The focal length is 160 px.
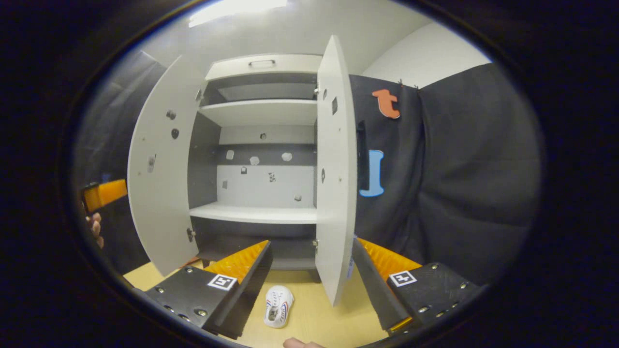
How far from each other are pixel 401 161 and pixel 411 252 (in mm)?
822

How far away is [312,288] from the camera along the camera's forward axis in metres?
0.445

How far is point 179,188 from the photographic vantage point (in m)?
0.383

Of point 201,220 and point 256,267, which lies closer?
point 256,267

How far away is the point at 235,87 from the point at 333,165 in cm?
67.2

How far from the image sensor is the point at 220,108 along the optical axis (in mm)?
489

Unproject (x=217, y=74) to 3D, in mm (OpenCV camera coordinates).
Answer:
(-402, -510, 435)

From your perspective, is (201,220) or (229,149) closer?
(201,220)

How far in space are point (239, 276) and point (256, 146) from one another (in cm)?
76.4

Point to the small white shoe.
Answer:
(277, 311)

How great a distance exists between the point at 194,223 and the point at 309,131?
741mm

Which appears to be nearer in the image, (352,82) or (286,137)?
(286,137)

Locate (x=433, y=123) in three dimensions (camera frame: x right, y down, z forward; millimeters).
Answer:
(913, -460, 806)

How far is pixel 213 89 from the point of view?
0.514 m

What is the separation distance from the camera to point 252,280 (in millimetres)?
81

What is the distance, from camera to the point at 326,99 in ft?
1.153

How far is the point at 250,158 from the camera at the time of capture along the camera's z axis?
755mm

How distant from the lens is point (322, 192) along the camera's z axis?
402 millimetres
